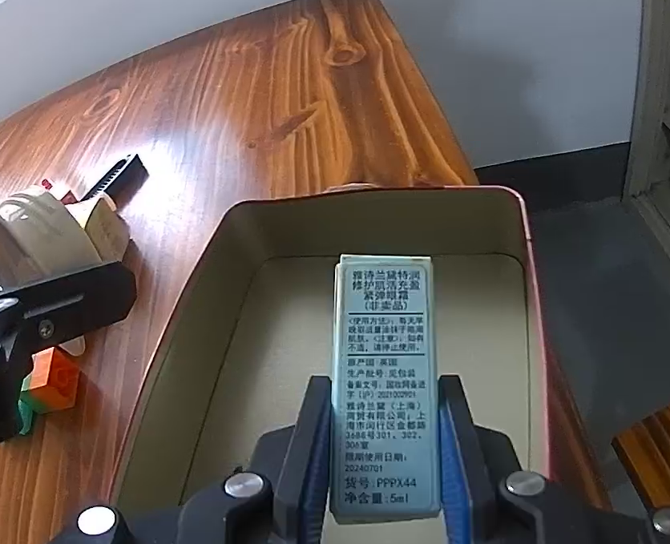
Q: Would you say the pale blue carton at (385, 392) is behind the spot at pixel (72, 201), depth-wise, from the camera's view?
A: No.
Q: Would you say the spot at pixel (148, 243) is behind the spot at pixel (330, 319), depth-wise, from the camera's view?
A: Yes.
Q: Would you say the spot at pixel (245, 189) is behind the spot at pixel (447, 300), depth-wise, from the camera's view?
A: Yes.
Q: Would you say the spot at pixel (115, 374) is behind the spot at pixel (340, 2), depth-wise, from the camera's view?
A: No.
